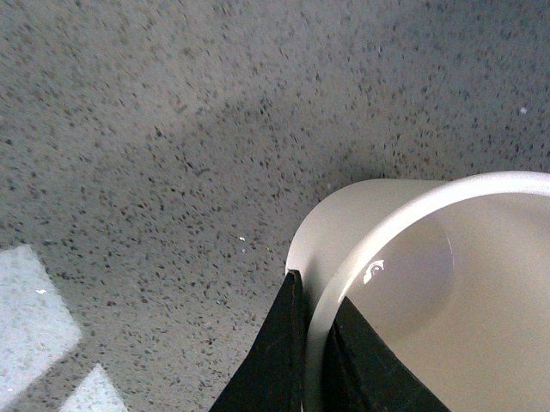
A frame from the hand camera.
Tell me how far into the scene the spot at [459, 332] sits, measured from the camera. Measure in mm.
145 millimeters
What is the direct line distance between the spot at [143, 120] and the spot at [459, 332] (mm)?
169 millimeters
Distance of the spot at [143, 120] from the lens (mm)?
158 millimeters
